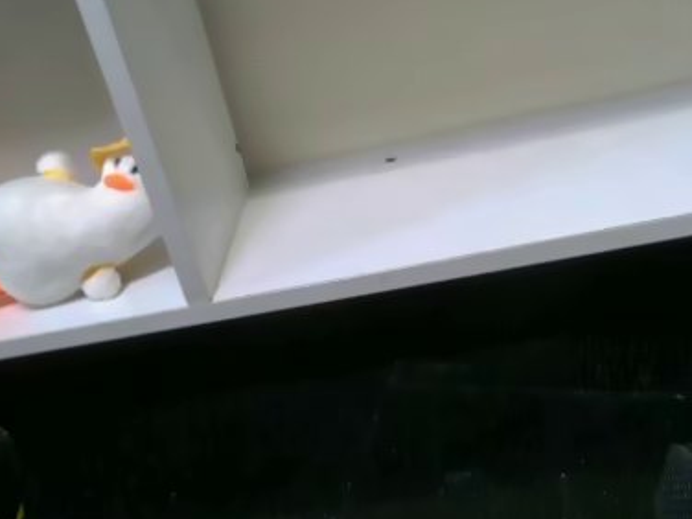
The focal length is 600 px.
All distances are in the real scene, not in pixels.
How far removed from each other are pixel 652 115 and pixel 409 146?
0.17 m

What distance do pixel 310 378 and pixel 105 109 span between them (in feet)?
0.81

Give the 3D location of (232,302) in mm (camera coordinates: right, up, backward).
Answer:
(-60, -23, -315)

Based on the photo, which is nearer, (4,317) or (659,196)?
(659,196)

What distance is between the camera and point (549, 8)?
45.7cm

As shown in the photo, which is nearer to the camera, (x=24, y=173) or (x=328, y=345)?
(x=328, y=345)

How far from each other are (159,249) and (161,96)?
0.11 m

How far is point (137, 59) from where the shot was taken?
0.27 m

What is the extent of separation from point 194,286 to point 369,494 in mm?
138

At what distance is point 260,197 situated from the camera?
1.455ft

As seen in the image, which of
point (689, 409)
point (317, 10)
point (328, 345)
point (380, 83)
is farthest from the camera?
point (380, 83)

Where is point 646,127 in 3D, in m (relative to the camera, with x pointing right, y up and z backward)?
(0.201, 0.088, -0.417)

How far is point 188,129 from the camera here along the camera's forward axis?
0.33 meters

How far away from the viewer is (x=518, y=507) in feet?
0.92

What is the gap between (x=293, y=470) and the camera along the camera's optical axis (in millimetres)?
323

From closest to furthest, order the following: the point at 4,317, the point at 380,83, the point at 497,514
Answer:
1. the point at 497,514
2. the point at 4,317
3. the point at 380,83

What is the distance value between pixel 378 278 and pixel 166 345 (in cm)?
21.1

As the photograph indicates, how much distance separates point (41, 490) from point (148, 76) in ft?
0.82

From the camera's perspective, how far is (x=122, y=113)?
0.870ft

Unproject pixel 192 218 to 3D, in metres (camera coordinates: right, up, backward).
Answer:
(-0.081, 0.022, -0.311)

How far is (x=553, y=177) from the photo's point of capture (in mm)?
373

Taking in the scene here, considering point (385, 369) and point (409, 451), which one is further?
point (385, 369)

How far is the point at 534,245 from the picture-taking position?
0.31m
